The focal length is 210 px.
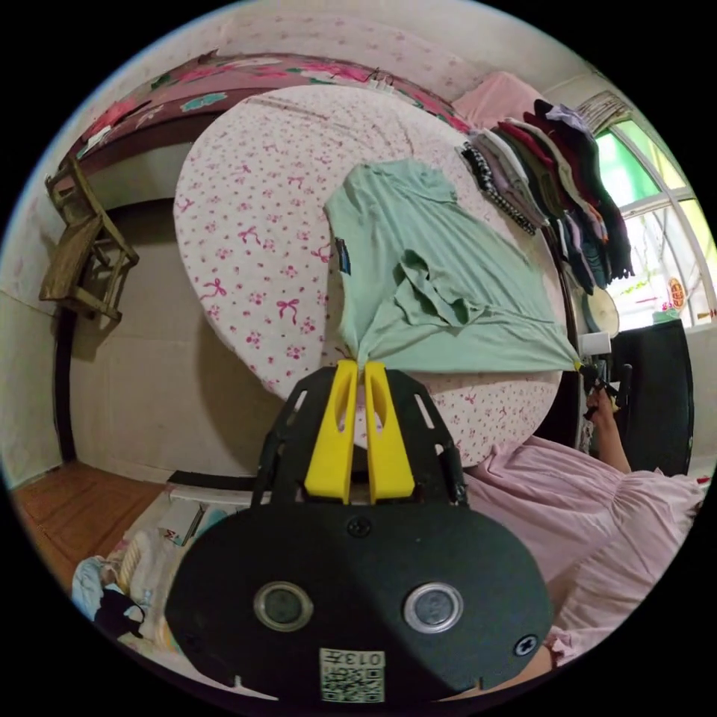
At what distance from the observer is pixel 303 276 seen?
0.663 ft

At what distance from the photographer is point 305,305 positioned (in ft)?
0.660

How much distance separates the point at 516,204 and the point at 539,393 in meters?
0.516

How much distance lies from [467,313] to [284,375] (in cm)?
25.6

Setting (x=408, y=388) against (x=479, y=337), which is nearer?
(x=408, y=388)

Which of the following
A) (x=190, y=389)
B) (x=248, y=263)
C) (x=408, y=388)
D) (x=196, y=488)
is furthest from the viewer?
(x=190, y=389)

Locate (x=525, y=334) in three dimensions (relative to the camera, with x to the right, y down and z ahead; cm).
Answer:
(33.4, -5.9, 34.9)

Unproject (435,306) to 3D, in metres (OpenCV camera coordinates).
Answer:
(0.094, -0.073, 0.251)

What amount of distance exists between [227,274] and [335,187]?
0.616 ft

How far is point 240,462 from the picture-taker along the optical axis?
2.373 feet

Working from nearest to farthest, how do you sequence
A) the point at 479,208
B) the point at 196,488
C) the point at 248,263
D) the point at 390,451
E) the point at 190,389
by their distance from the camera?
the point at 390,451
the point at 248,263
the point at 479,208
the point at 196,488
the point at 190,389

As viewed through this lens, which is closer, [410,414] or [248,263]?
[410,414]

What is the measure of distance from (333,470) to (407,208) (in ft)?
1.108

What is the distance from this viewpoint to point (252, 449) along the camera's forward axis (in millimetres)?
754

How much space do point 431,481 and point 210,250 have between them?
0.851 feet

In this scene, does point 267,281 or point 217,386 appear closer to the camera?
point 267,281

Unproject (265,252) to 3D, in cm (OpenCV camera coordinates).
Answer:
(-10.0, -11.6, 18.8)

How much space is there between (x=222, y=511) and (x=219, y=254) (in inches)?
22.08

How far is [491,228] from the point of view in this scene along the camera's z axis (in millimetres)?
358

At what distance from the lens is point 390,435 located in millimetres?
78

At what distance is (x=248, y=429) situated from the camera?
75.2 cm

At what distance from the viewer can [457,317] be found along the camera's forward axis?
276 mm

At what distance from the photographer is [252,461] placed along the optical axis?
746 millimetres
